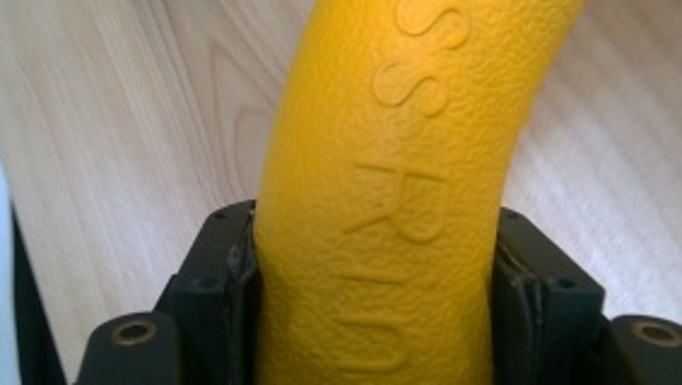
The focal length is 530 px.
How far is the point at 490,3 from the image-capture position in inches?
2.52

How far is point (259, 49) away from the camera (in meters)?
0.189

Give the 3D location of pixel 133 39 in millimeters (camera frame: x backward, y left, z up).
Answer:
(-203, 81, 60)

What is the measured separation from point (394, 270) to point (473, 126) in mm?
21

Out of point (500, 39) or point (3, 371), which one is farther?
point (3, 371)

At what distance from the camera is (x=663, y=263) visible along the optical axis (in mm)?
146

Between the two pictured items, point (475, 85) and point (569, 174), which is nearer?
point (475, 85)

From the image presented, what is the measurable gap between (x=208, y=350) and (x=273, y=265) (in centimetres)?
1.5

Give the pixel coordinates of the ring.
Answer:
(398, 237)

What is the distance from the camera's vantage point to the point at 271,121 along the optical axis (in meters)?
0.182

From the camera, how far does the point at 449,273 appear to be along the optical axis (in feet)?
0.231

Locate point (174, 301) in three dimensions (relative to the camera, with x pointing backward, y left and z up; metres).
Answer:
(-0.069, 0.023, -0.015)

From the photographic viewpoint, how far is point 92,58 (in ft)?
0.674

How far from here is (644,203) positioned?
15.1 cm

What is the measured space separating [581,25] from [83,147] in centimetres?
17.9

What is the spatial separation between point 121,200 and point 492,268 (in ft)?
0.496

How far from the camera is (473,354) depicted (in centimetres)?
7.4

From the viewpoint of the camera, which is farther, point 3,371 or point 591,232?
point 3,371
